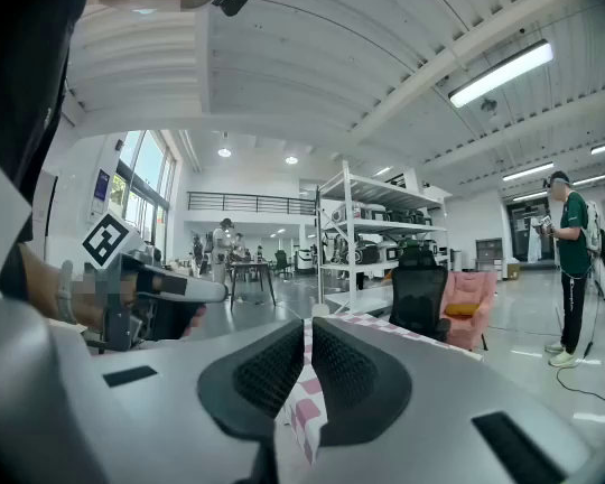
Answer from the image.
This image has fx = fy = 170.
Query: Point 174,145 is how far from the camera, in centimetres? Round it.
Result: 446 centimeters
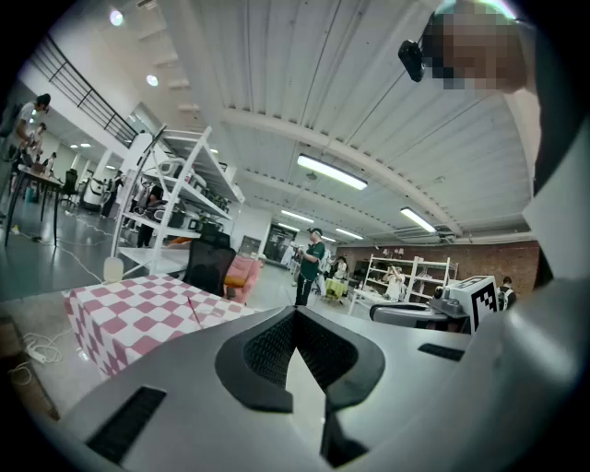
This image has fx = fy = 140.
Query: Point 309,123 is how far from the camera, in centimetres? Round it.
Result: 160 centimeters
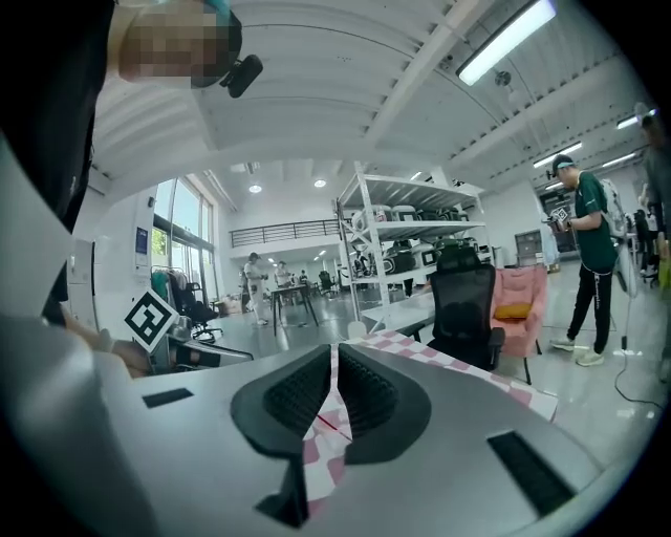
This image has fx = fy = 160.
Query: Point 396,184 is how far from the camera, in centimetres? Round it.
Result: 132 centimeters
